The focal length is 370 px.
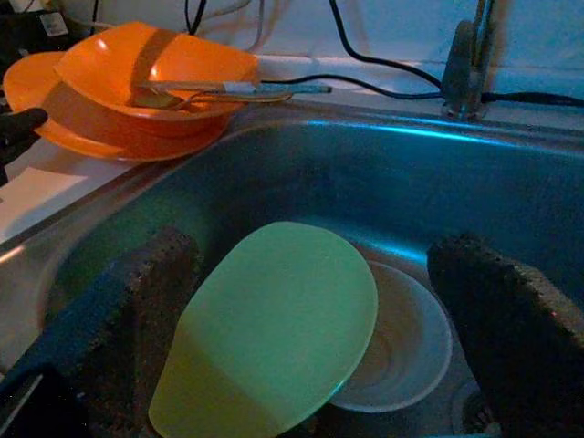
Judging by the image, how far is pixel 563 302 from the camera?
0.214 feet

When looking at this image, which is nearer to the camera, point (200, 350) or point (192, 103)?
point (200, 350)

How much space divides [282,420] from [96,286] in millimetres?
221

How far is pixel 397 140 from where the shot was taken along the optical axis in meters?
0.394

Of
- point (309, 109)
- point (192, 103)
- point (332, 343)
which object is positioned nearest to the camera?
point (332, 343)

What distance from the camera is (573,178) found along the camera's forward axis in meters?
0.320

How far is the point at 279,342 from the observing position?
29.9cm

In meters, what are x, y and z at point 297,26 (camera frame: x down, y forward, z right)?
(-0.244, 0.475, 0.008)

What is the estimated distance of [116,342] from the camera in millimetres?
61

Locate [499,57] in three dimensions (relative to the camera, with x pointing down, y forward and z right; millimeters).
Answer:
(-168, 389, 222)

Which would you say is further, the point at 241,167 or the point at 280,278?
the point at 241,167

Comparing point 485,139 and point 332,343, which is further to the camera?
point 485,139

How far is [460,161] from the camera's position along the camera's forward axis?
37.0 cm

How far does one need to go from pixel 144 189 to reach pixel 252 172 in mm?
136

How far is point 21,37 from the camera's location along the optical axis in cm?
60.1

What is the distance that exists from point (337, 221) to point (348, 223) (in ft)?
0.046

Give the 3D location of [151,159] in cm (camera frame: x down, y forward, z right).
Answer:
(-5.2, 34.3, -13.0)

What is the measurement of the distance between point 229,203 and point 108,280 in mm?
357

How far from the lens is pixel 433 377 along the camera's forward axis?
0.977ft

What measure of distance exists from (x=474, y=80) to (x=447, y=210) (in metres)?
0.133

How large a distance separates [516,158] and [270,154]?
25.3 cm

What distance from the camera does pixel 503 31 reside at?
371mm

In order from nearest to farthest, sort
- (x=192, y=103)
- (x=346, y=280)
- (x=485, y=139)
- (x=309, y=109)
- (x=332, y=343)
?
(x=332, y=343), (x=346, y=280), (x=485, y=139), (x=192, y=103), (x=309, y=109)
